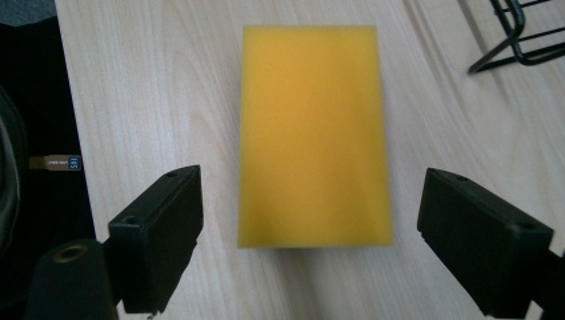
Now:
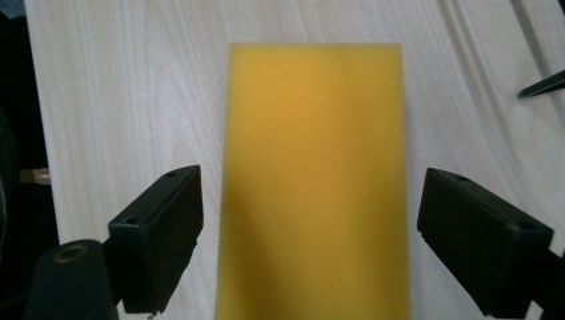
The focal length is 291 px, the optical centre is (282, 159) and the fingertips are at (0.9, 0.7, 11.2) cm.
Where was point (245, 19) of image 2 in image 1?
[249, 13]
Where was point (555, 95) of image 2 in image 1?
[494, 72]
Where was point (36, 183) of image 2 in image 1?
[45, 169]
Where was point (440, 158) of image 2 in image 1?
[410, 121]
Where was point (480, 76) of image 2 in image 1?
[438, 58]
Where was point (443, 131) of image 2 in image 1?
[411, 100]
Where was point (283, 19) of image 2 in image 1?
[280, 13]
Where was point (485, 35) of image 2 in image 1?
[440, 26]
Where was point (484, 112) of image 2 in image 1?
[442, 85]
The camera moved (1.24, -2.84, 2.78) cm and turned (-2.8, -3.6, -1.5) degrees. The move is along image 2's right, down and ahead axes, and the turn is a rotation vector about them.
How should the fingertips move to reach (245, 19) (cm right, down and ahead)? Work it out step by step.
In image 1: (249, 13)
Lens distortion: small
Without the rotation = (249, 13) rotated by (2.8, 3.6, 1.5) degrees = (271, -5)
Shift in x = 271 - 245 = 26 px
Pixels from centre = 271 - 282 = -11 px
Depth = (focal length · move right - pixels from centre · move ahead) / shift = (291 · 1.24 - (-11) · 2.78) / 26 = (360.84 - (-30.58)) / 26 = 391.42 / 26 = 15.1 cm
Right of the camera = (x - centre x) · depth / focal length = (245 - 282) · 15.1 / 291 = -1.9 cm
Down from the camera = (y - centre y) · depth / focal length = (19 - 159) · 15.1 / 291 = -7.3 cm
Offset = (right, down, depth) - fingertips = (-1.9, -7.3, 15.1) - (0.9, 0.7, 11.2) = (-2.8, -8.0, 3.9) cm
Would closing now pinch that exact spot? no
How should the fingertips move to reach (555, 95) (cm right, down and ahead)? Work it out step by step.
In image 1: (494, 72)
Lens distortion: small
Without the rotation = (494, 72) rotated by (2.8, 3.6, 1.5) degrees = (530, 58)
Shift in y = 58 - 95 = -37 px
Pixels from centre = 58 - 159 = -101 px
Depth = (focal length · move down - pixels from centre · move ahead) / shift = (291 · (-2.84) - (-101) · 2.78) / (-37) = (-826.44 - (-280.78)) / (-37) = -545.66 / (-37) = 14.7 cm
Right of the camera = (x - centre x) · depth / focal length = (555 - 282) · 14.7 / 291 = 13.8 cm
Down from the camera = (y - centre y) · depth / focal length = (95 - 159) · 14.7 / 291 = -3.2 cm
Offset = (right, down, depth) - fingertips = (13.8, -3.2, 14.7) - (0.9, 0.7, 11.2) = (12.9, -3.9, 3.5) cm
Would closing now pinch that exact spot? no
